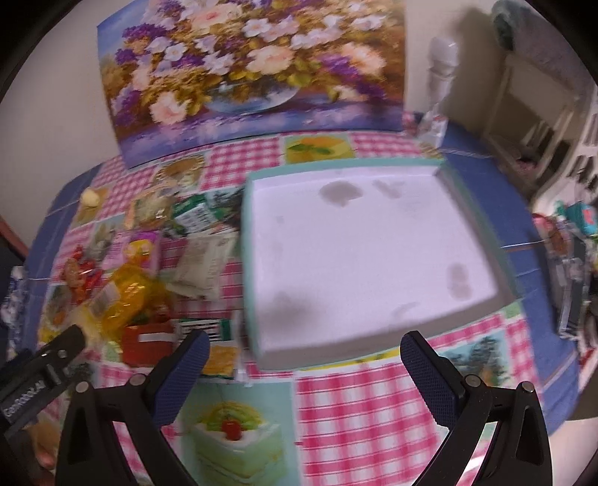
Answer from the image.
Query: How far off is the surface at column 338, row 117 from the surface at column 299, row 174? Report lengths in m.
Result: roughly 0.174 m
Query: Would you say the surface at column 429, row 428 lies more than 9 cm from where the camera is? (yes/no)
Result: yes
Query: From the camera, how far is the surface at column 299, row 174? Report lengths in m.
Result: roughly 0.283 m
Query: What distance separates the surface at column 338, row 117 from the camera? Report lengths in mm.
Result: roughly 348 mm
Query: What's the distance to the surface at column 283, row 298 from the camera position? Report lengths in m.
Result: roughly 0.218 m
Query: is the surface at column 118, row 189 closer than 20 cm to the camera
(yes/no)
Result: no
